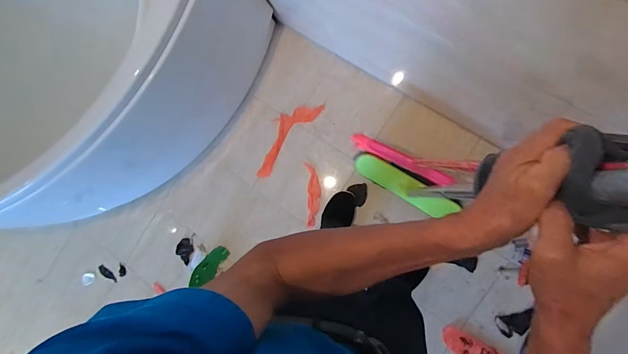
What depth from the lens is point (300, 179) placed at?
1348mm

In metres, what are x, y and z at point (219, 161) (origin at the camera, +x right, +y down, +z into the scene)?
(-0.376, -0.062, 1.425)

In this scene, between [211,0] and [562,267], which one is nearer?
[562,267]

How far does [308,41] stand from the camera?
142.8 cm

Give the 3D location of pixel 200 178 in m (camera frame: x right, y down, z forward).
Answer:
(-0.449, 0.005, 1.421)

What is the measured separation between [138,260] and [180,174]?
355 millimetres

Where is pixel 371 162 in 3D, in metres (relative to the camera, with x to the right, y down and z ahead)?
(0.184, -0.046, 1.149)

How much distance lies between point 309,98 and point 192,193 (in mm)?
591

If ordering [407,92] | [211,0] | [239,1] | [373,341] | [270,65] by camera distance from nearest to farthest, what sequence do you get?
[373,341]
[211,0]
[239,1]
[407,92]
[270,65]

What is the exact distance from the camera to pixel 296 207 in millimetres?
1342

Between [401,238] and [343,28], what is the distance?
96.6cm

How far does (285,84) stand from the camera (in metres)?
1.39

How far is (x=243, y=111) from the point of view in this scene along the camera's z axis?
142.0 cm

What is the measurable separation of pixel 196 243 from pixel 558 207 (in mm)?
1284

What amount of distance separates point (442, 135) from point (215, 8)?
0.83 m

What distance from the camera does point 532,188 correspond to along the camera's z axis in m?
0.27

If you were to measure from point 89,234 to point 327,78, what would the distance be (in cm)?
107.0

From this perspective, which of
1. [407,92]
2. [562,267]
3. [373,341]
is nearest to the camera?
[562,267]

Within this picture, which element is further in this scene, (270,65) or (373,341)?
(270,65)

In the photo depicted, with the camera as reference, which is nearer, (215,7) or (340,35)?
(215,7)

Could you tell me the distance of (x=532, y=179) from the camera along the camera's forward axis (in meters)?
0.27

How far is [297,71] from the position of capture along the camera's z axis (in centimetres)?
138.2

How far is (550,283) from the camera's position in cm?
26.7
